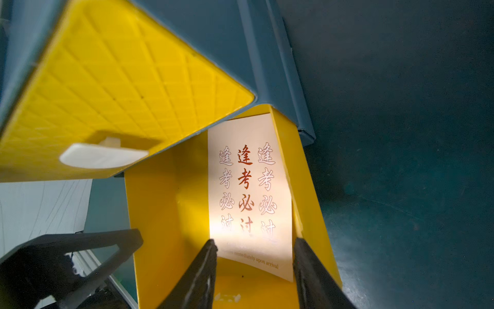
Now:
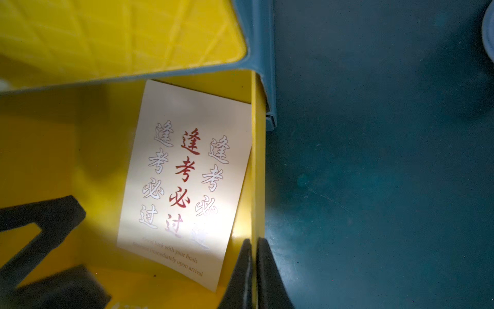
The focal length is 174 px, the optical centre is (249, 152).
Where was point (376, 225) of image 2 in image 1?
[455, 230]
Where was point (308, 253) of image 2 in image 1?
[371, 266]
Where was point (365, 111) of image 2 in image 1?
[406, 105]
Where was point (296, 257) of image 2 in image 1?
[359, 270]
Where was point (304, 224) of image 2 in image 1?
[360, 233]
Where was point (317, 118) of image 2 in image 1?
[353, 124]
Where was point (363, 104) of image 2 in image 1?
[401, 98]
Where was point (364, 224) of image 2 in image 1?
[438, 229]
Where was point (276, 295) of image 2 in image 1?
on the gripper
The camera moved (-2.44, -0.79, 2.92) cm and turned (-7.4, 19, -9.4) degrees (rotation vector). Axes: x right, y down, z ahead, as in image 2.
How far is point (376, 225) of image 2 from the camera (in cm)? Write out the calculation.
Same point in image 1: (455, 230)
Lens distortion: small
Without the rotation = (455, 230) rotated by (7.4, -19, 9.4) degrees = (339, 209)
Shift in x = 339 - 376 = -37 px
Pixels from centre = 339 - 249 = 90 px
Depth = (focal length * move right - pixels from centre * move ahead) / shift = (174 * (-2.44) - 90 * 2.92) / (-37) = (-424.56 - 262.8) / (-37) = -687.36 / (-37) = 18.6 cm
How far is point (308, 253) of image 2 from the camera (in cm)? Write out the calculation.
Same point in image 1: (371, 266)
Lens distortion: small, but non-square pixels can throw off triangulation
Depth by eye: about 20.3 cm
